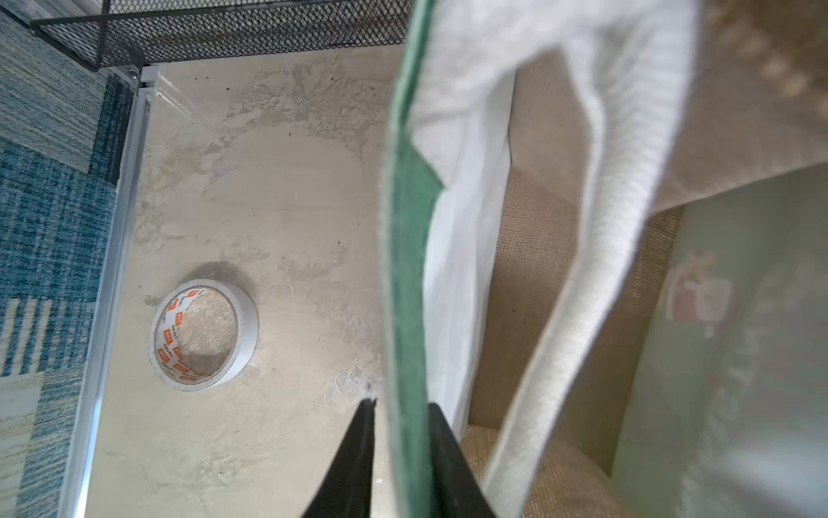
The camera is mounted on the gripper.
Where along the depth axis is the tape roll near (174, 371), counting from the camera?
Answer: 26.2 cm
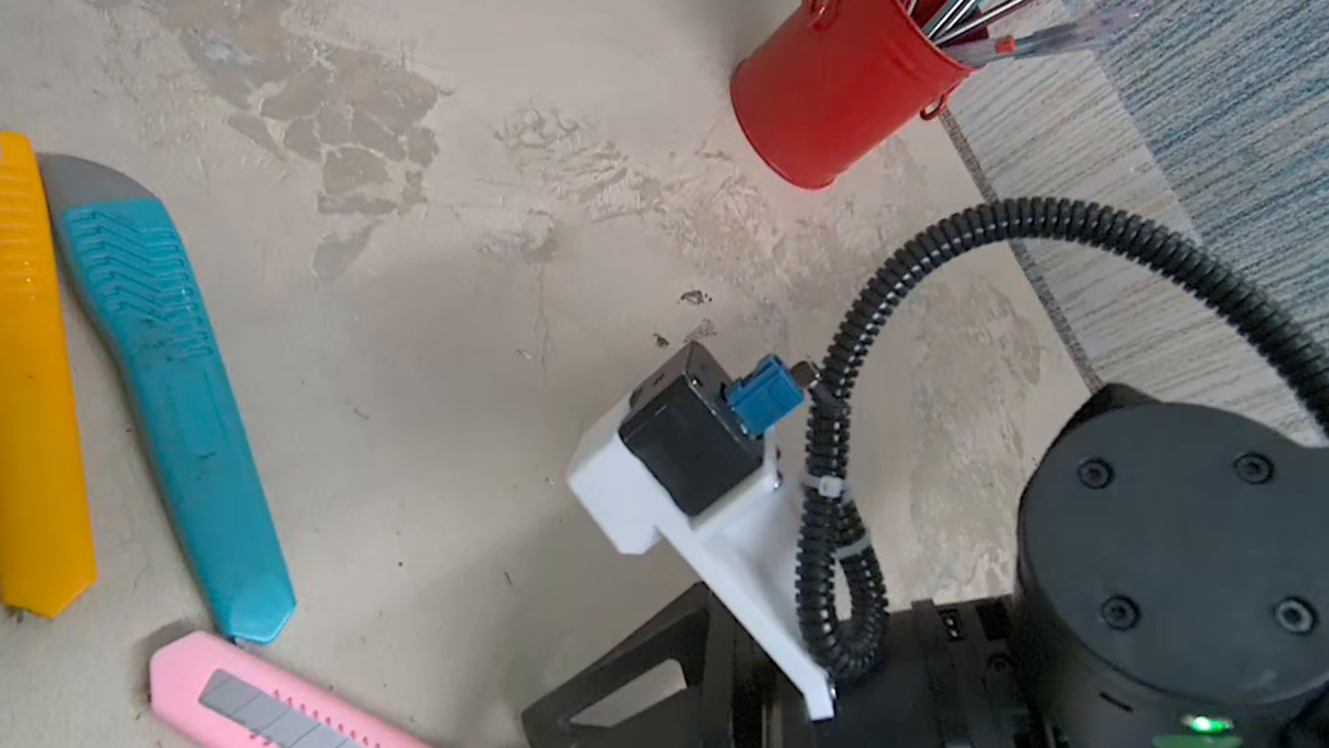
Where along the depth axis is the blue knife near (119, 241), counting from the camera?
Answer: 27.6 cm
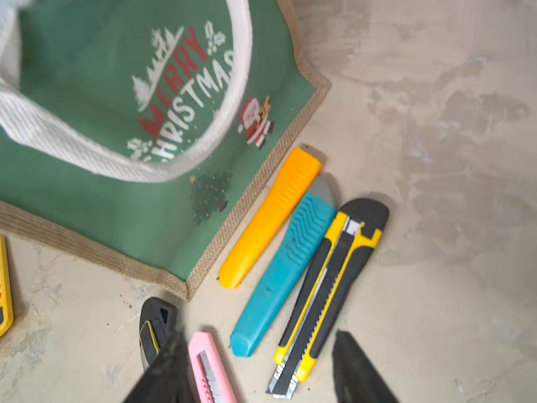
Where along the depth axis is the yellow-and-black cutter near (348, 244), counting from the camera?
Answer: 25.9 cm
